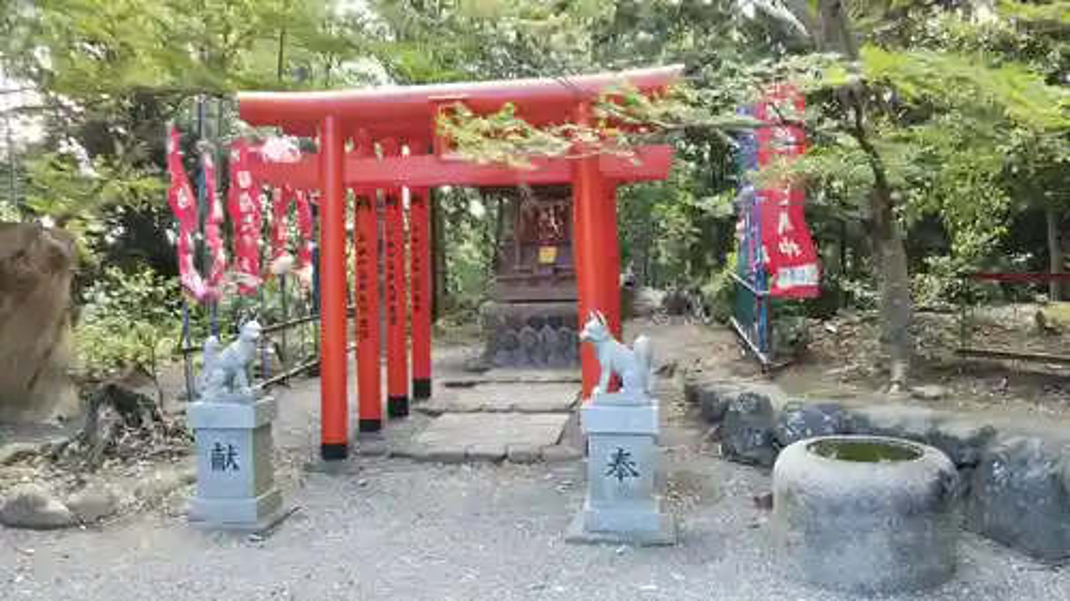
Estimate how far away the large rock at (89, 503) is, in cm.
626.2
